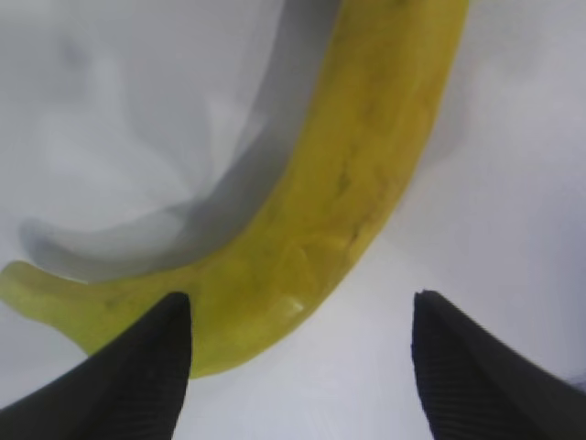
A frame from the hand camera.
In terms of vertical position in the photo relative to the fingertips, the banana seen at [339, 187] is further up.
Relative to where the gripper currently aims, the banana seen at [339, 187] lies 0.01 m to the right and 0.04 m up.
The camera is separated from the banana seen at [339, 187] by 0.11 m.
